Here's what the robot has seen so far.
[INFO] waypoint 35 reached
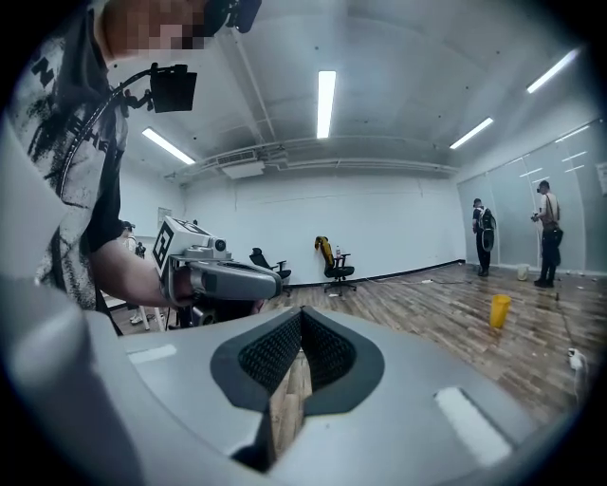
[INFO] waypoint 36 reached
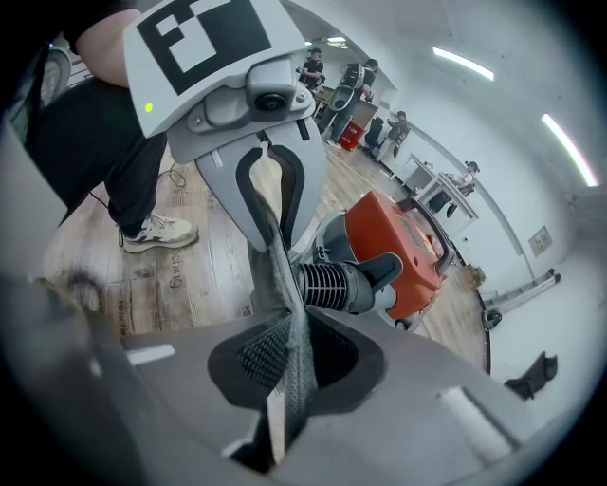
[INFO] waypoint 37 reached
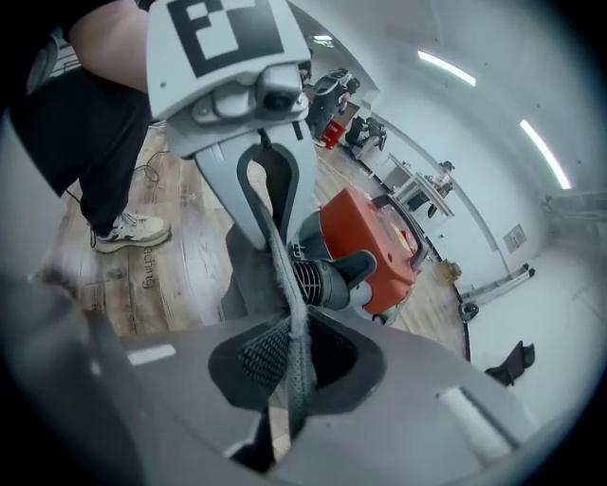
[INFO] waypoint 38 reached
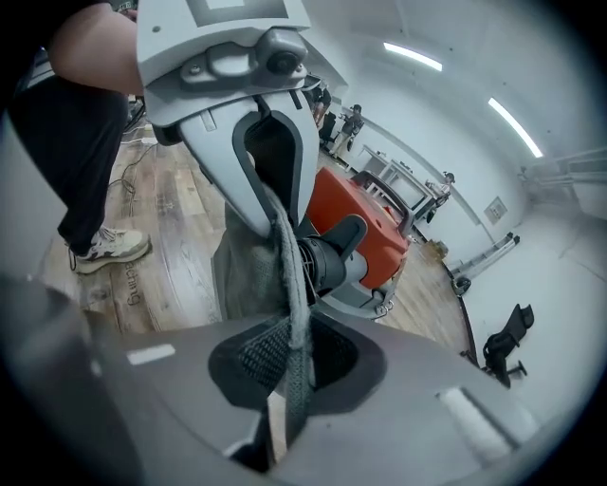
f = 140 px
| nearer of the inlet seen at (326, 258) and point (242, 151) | Point (242, 151) |
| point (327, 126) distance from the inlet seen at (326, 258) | 4.7 m |
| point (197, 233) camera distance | 0.5 m |
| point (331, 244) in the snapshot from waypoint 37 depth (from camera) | 0.2 m |
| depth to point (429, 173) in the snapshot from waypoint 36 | 2.2 m |
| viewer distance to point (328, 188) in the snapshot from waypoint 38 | 0.2 m |
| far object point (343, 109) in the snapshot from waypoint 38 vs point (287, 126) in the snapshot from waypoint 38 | Point (343, 109) in the snapshot from waypoint 38 |
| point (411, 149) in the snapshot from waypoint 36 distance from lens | 2.9 m |
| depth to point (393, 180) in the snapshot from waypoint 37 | 3.4 m |
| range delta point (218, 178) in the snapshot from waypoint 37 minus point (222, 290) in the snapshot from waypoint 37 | -0.3 m |
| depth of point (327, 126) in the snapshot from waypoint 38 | 3.5 m |
